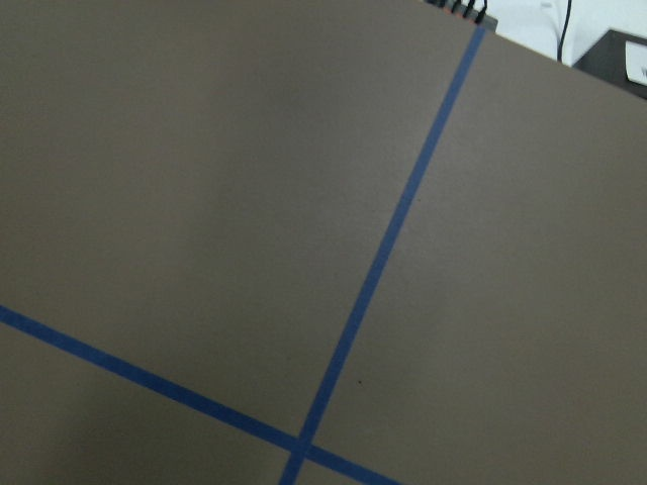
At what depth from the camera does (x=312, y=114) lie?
0.39 m

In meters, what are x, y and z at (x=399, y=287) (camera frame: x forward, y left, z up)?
(0.361, -0.058, -0.036)

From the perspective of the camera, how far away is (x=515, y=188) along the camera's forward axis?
0.40m

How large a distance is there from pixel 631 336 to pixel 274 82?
0.36 metres

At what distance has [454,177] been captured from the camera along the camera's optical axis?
392 millimetres

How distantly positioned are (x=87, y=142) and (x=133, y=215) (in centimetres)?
7.1

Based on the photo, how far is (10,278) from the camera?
12.94 inches

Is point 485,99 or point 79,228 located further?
point 485,99

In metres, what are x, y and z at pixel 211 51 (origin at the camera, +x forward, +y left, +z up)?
(0.397, 0.096, 0.161)

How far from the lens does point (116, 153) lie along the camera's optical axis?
36.3 cm

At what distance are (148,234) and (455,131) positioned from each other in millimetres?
266

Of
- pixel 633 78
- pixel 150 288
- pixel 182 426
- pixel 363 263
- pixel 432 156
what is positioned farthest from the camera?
pixel 633 78

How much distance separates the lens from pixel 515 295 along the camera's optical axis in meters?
0.37

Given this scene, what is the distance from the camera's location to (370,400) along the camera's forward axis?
1.102ft

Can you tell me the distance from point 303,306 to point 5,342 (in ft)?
0.67

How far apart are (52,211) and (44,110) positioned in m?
0.09

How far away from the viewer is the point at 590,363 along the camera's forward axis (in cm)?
36.3

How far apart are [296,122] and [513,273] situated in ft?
0.70

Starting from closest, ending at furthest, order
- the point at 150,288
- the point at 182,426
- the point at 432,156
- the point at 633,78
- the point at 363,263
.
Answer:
1. the point at 182,426
2. the point at 150,288
3. the point at 363,263
4. the point at 432,156
5. the point at 633,78

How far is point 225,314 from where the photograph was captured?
340mm

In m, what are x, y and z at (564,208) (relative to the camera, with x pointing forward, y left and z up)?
(0.397, -0.204, 0.027)

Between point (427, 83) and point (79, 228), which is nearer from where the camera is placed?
point (79, 228)

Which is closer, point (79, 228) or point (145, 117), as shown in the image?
point (79, 228)
